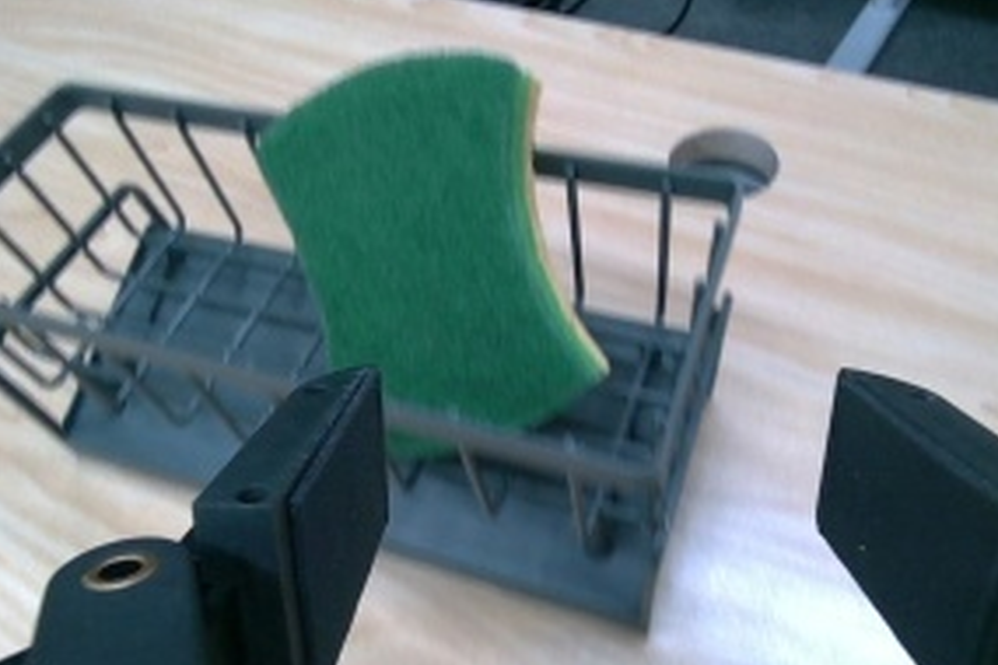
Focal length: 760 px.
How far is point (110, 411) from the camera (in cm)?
28.2
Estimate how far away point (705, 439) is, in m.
0.274
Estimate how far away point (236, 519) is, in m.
0.069
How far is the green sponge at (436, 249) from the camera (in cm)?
21.1
